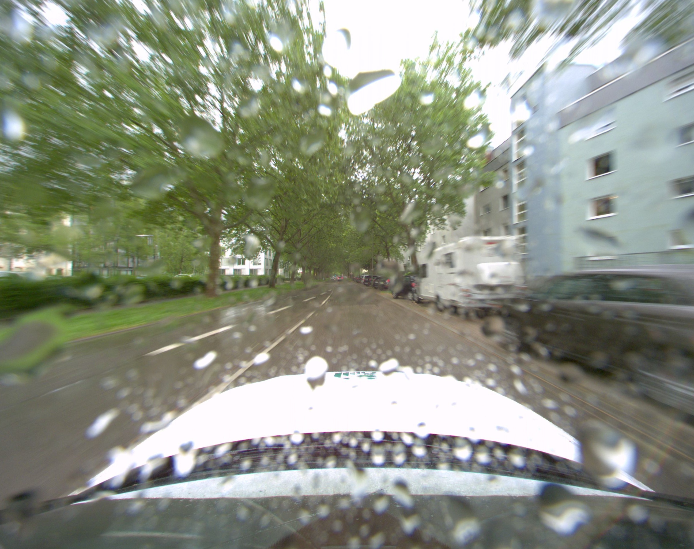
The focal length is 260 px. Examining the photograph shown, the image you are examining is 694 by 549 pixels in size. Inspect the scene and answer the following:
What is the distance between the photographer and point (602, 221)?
56.6 ft

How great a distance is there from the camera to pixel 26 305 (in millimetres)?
10944

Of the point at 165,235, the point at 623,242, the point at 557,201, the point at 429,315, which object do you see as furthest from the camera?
the point at 165,235

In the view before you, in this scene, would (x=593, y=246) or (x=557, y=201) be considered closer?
(x=593, y=246)

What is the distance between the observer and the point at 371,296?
19.6 meters

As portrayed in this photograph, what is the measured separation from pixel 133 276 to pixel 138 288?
86.1 inches

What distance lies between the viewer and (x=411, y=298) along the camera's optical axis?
1573 centimetres

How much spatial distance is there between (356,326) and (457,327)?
297 centimetres

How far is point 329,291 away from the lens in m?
28.4

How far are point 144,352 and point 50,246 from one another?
3219 centimetres

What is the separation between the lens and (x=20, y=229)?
72.2 ft

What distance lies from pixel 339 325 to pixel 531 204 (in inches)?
833

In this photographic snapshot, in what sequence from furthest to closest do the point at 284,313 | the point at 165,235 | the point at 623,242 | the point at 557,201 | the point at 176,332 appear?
the point at 165,235
the point at 557,201
the point at 623,242
the point at 284,313
the point at 176,332

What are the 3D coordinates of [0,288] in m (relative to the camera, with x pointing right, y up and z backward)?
(-13.58, -0.58, -10.05)

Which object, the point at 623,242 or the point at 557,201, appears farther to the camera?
the point at 557,201

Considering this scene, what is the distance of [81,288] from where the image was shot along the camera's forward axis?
43.4 ft

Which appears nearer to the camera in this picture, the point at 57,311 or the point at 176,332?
the point at 176,332

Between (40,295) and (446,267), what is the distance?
56.8 ft

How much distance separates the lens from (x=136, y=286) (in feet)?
53.7

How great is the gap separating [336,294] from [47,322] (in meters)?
17.0

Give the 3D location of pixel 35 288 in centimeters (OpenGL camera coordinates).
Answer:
(-1359, -67, -1115)

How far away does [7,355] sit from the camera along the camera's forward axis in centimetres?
577

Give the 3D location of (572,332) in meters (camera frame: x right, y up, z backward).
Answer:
(3.20, -0.85, -3.78)
